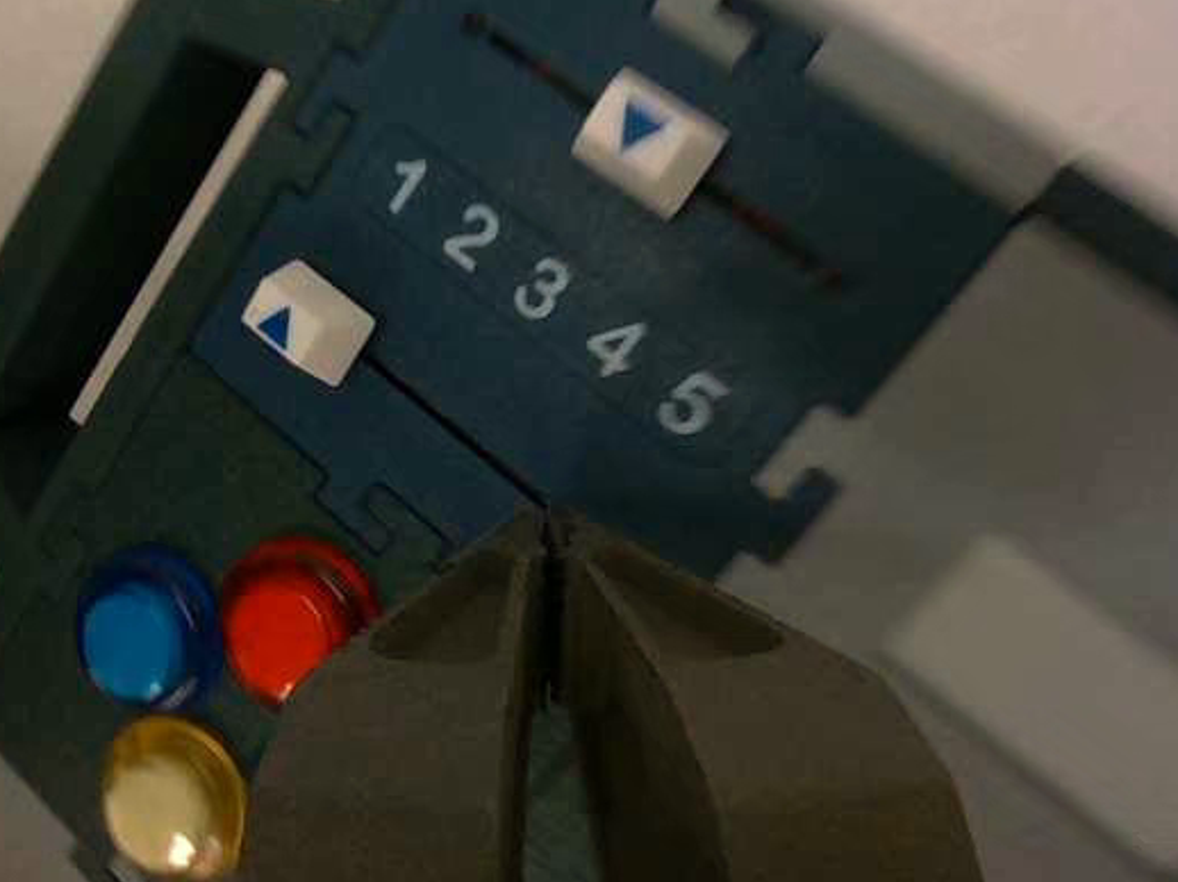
Width-wise, the bottom slider @ (310, 323) comes in at 0.6 inches.
The distance between the lens and the twin top slider @ (649, 144) is 5.3 inches.
From one end to the other, the bottom slider @ (310, 323) is roughly 0.8 inches.
